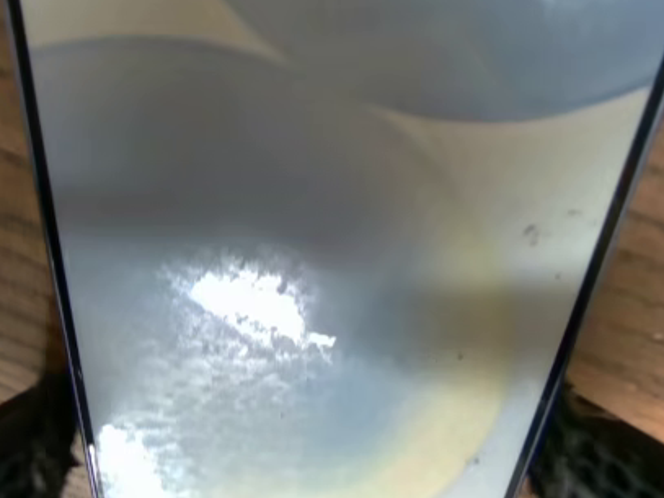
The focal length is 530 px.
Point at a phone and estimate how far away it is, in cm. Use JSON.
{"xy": [345, 108], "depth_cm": 6.1}
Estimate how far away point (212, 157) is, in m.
0.07
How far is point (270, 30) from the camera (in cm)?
5.8
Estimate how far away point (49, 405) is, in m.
0.09
